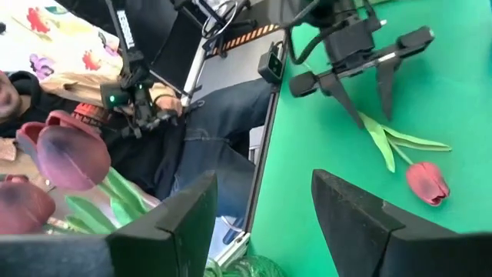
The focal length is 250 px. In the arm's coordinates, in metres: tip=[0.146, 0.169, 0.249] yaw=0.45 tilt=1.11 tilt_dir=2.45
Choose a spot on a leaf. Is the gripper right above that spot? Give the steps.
Leaf: pixel (374, 129)
Going straight down, the gripper lands at: (404, 254)
Gap right in the picture ≈ 0.015 m (as if seen from straight overhead; perspective puts the point's pixel left of the landing spot)
Gap up in the picture ≈ 0.160 m
Picture right, in the arm's axes = (cos(yaw), sin(yaw)) = (cos(0.45), sin(0.45)) = (0.900, 0.435)
Picture up, in the arm's axes = (-sin(yaw), cos(yaw)) = (-0.435, 0.900)
Move = gap right × picture right + gap up × picture up = 0.015 × (0.900, 0.435) + 0.160 × (-0.435, 0.900) = (-0.056, 0.151) m
Target = tip + move = (0.146, 0.169) + (-0.056, 0.151) = (0.090, 0.320) m
Distance to move = √((-0.056)² + 0.151²) = 0.161 m
Lined up (within 0.02 m)? 0.161 ≥ 0.02, so no
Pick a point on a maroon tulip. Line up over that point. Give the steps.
Maroon tulip: pixel (426, 181)
Going straight down, the gripper lands at: (404, 254)
Gap right in the picture ≈ 0.049 m
Gap up in the picture ≈ 0.064 m
Picture right, in the arm's axes = (cos(yaw), sin(yaw)) = (cos(0.45), sin(0.45)) = (0.900, 0.435)
Picture up, in the arm's axes = (-sin(yaw), cos(yaw)) = (-0.435, 0.900)
Move = gap right × picture right + gap up × picture up = 0.049 × (0.900, 0.435) + 0.064 × (-0.435, 0.900) = (0.016, 0.079) m
Target = tip + move = (0.146, 0.169) + (0.016, 0.079) = (0.162, 0.248) m
Distance to move = √(0.016² + 0.079²) = 0.081 m
Lined up to begin with (within 0.02 m)? 0.081 ≥ 0.02, so no
